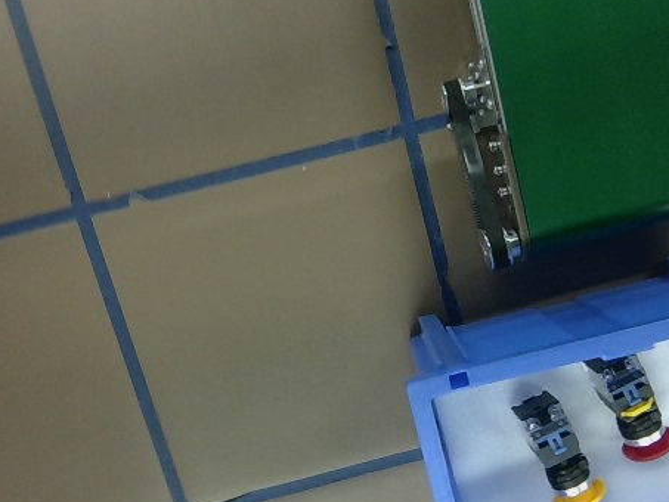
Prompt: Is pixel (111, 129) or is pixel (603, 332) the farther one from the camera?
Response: pixel (111, 129)

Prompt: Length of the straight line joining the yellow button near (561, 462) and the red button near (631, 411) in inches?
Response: 2.3

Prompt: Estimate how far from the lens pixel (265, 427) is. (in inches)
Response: 20.4

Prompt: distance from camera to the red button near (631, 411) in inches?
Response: 17.6

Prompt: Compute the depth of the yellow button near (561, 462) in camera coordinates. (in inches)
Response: 18.0

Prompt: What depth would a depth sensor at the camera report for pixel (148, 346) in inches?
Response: 20.2

